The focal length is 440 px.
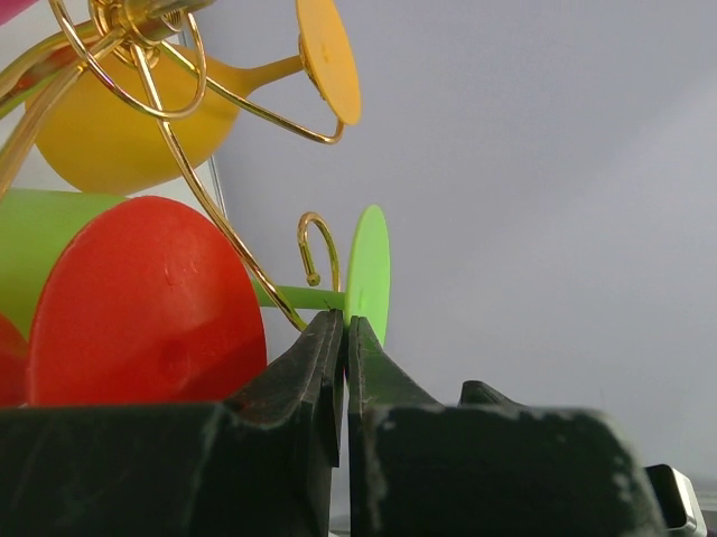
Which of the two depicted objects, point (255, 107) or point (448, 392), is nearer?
point (255, 107)

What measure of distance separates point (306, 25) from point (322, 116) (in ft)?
1.661

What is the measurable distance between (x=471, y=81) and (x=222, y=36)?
0.403m

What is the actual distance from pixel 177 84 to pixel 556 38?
562 mm

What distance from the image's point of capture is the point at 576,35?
587 millimetres

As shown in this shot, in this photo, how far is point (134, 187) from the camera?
0.268m

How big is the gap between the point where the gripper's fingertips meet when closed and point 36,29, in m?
0.503

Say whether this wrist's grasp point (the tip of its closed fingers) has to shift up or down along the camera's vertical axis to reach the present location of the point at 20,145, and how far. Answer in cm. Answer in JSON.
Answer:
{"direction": "up", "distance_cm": 4.3}

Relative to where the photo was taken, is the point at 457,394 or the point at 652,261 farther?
the point at 457,394

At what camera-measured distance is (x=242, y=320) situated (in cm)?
12.9

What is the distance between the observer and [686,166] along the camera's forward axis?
1.997ft

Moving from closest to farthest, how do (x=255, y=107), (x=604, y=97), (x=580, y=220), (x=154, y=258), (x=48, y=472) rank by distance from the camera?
1. (x=48, y=472)
2. (x=154, y=258)
3. (x=255, y=107)
4. (x=604, y=97)
5. (x=580, y=220)

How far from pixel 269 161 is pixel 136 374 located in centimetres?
67.6

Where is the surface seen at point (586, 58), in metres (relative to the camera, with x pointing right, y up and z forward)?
(0.305, 0.293, 0.594)

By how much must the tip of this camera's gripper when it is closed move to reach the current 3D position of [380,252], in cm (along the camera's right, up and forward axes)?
(1.2, 2.5, 3.4)

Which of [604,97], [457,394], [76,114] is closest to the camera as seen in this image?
[76,114]

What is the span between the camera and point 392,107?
660mm

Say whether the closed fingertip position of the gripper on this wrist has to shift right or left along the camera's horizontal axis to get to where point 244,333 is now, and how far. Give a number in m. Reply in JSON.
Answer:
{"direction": "left", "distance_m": 0.030}

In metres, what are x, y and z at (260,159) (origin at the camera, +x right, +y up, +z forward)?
(-0.171, 0.188, 0.726)

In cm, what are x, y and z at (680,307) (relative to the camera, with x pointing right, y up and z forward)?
(48.2, -5.2, 65.9)

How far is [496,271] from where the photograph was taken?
69.9cm

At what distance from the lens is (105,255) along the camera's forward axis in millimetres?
82

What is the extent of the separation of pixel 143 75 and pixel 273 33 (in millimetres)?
632

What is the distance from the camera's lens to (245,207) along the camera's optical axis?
29.64 inches

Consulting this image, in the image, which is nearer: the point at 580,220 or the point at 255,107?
the point at 255,107

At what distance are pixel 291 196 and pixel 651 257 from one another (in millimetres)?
566

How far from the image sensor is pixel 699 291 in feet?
2.127
